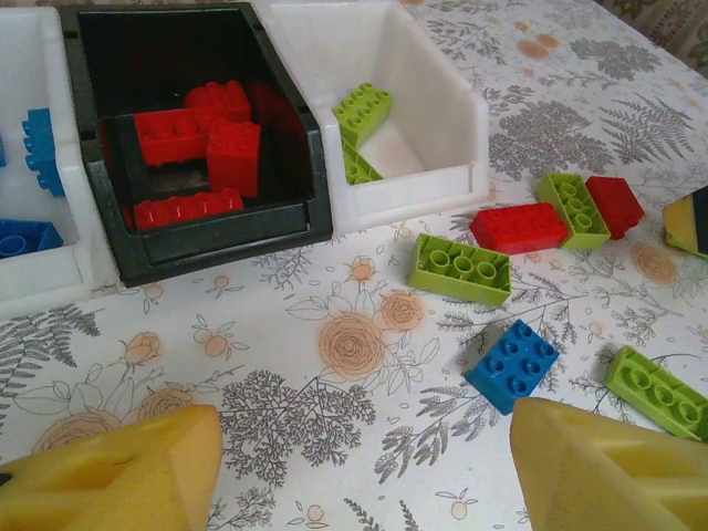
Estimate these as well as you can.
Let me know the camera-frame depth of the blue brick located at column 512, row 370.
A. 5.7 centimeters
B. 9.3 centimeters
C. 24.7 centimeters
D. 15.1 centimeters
C.
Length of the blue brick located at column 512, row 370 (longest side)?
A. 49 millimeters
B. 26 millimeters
A.
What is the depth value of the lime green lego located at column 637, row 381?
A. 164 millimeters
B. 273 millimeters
B.
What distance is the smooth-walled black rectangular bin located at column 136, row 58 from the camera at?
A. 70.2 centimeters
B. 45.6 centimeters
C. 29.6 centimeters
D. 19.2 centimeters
C.
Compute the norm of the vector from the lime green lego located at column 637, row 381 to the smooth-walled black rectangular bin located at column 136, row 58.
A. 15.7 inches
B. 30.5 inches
A.
